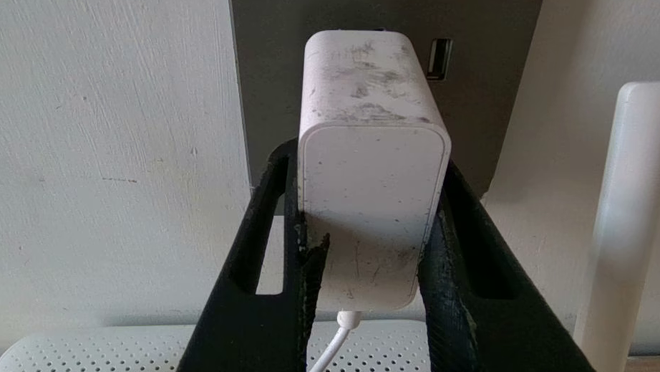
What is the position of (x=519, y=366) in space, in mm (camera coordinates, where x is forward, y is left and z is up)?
(68, -28, -26)

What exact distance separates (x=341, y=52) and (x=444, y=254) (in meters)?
0.06

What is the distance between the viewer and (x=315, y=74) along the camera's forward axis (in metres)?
0.11

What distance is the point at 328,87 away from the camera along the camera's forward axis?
0.326 ft

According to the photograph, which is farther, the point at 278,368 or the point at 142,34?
the point at 142,34

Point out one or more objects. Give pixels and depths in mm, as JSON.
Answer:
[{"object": "white adapter", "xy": [371, 170], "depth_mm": 94}, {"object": "dark grey wall socket", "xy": [289, 20], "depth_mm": 128}]

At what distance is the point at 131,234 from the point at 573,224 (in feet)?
0.60

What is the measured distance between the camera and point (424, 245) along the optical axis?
0.350 feet

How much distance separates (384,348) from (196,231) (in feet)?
0.32

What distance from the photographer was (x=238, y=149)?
0.16 metres

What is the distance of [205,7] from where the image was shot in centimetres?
13.5

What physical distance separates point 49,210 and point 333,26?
132 millimetres

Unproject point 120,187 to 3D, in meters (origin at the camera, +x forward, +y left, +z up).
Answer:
(0.171, 0.079, 0.000)

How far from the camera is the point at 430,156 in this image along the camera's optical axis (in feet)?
0.30

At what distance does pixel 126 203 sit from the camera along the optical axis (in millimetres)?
176

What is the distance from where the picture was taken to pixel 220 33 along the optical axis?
139 mm

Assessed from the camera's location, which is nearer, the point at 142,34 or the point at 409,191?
the point at 409,191
